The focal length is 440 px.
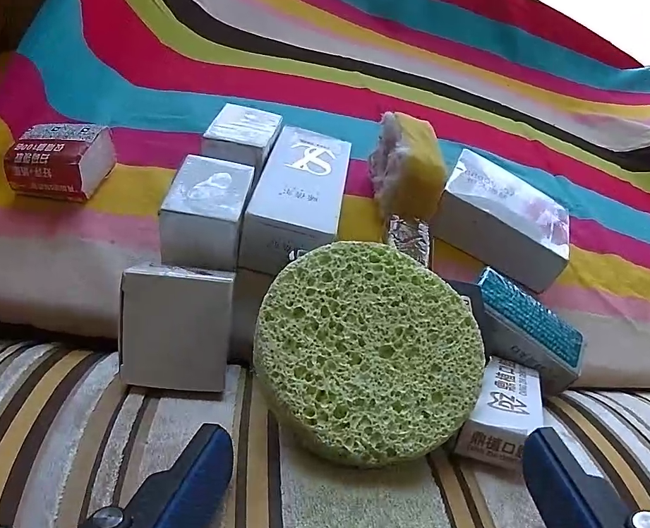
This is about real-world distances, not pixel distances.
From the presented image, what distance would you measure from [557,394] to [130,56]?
39.7 cm

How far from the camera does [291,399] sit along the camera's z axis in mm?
122

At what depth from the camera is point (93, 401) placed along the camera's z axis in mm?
134

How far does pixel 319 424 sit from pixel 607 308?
0.25 meters

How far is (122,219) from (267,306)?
126 mm

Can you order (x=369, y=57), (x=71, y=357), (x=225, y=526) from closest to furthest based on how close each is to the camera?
(x=225, y=526), (x=71, y=357), (x=369, y=57)

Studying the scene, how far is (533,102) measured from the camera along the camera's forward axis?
0.55 metres

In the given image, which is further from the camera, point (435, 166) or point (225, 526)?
point (435, 166)

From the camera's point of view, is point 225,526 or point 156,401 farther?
point 156,401

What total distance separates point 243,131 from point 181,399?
0.14 m

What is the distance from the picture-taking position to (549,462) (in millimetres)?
86

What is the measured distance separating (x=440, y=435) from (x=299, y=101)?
0.969ft

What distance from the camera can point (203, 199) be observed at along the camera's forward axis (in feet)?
0.57

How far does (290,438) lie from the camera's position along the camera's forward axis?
13.4cm

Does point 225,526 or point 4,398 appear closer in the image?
point 225,526

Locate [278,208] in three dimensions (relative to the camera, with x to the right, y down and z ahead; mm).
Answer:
(-21, -25, 193)

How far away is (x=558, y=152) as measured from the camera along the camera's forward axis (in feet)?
1.43

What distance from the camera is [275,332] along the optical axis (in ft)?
0.43

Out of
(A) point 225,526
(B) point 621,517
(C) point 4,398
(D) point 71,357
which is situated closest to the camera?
(B) point 621,517

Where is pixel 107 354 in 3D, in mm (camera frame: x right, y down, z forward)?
(-100, 38, 177)

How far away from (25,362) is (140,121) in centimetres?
19.1

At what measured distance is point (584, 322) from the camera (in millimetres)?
248

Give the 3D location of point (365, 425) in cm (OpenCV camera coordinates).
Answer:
(1.2, 4.8, 12.4)
